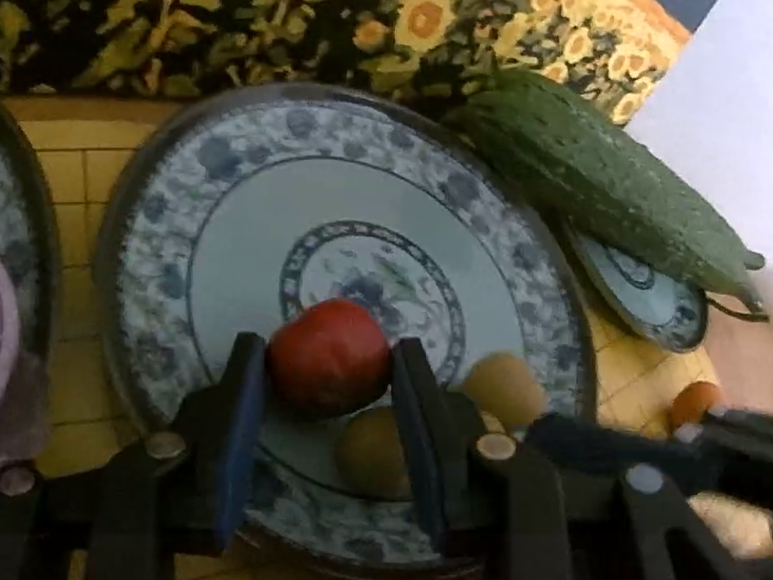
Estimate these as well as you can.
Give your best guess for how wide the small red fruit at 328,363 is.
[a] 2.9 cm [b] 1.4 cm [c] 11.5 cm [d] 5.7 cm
a
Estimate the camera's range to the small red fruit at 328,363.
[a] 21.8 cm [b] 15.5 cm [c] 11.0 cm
c
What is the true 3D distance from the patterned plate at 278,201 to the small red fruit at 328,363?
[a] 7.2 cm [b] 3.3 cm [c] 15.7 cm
a
